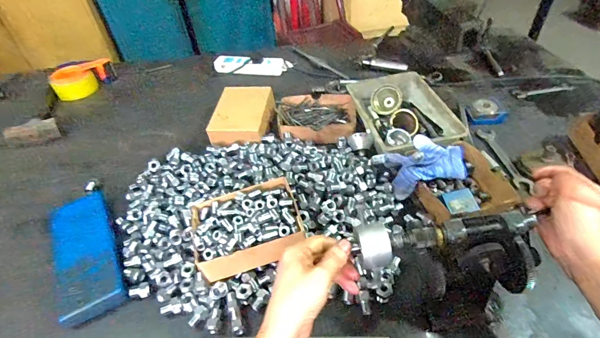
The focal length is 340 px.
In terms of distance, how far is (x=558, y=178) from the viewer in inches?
15.71

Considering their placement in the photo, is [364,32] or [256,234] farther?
[364,32]

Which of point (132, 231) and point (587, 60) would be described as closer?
point (132, 231)

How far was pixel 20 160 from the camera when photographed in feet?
2.503

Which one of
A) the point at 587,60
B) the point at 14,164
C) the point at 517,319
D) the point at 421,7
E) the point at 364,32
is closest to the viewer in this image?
the point at 517,319

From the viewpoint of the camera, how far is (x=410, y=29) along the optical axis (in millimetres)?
1076

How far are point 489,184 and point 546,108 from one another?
34.8 cm

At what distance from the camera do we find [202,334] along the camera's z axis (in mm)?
460

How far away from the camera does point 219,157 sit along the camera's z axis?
28.01 inches

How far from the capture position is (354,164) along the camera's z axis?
675mm

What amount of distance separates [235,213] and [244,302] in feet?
0.415

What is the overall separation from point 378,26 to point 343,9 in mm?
272

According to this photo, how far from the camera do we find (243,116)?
759 millimetres

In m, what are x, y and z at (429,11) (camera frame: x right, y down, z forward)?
(0.380, -0.462, 0.993)

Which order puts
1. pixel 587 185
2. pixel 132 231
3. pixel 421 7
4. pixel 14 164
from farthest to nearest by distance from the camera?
pixel 421 7
pixel 14 164
pixel 132 231
pixel 587 185

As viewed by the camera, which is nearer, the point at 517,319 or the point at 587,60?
the point at 517,319

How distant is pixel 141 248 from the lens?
562 mm

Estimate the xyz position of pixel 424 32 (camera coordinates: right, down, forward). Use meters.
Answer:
(0.377, -0.416, 1.029)

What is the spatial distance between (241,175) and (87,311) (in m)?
0.322

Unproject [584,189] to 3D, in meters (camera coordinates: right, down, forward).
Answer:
(0.322, 0.024, 0.383)

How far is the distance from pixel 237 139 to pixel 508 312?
0.559 metres

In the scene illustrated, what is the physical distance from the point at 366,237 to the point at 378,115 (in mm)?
479

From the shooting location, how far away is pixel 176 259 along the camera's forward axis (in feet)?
1.699
